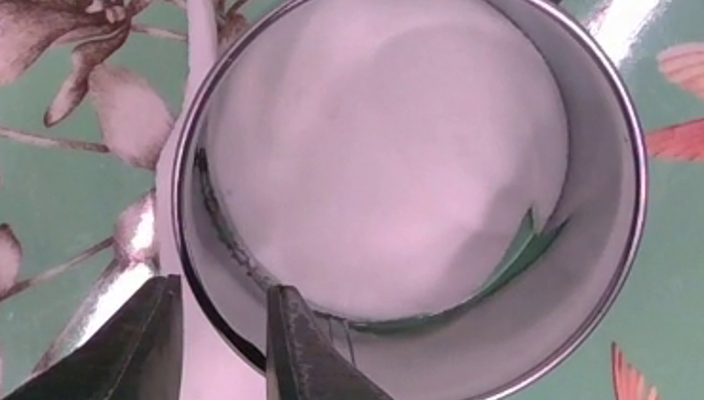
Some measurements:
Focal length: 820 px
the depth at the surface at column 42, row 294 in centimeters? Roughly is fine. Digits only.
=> 18
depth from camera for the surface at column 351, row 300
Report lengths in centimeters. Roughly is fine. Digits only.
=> 19
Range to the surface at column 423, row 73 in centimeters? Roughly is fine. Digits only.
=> 17
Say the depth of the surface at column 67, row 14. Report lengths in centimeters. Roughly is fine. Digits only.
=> 16
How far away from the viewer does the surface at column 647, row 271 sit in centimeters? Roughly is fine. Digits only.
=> 20
